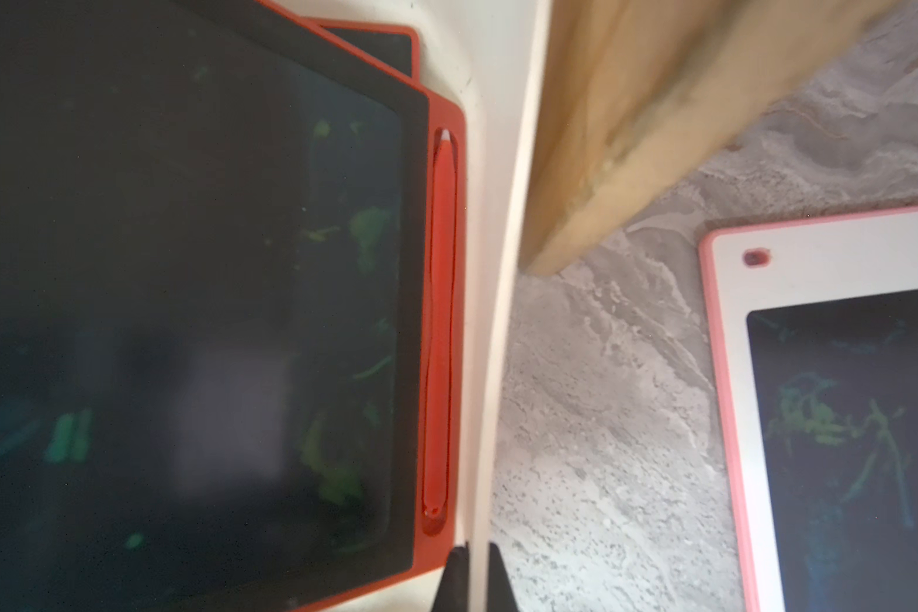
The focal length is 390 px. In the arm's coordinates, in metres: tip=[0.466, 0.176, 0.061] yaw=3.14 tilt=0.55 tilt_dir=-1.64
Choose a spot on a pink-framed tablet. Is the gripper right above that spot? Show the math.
Pink-framed tablet: pixel (871, 313)
Spot straight below the gripper: (466, 520)
Gap right in the image ≈ 0.149 m
Gap up in the image ≈ 0.067 m
Image right, in the arm's axes = (cos(yaw), sin(yaw)) = (cos(3.14), sin(3.14)) = (-1.000, 0.002)
Image up, in the arm's axes = (-sin(yaw), cos(yaw)) = (-0.002, -1.000)
Move = gap right × image right + gap up × image up = 0.149 × (-1.000, 0.002) + 0.067 × (-0.002, -1.000) = (-0.149, -0.067) m
New position = tip + move = (0.466, 0.176) + (-0.149, -0.067) = (0.317, 0.109) m
Distance to move = √((-0.149)² + (-0.067)²) = 0.163 m
Lined up (within 0.02 m)? 0.163 ≥ 0.02, so no
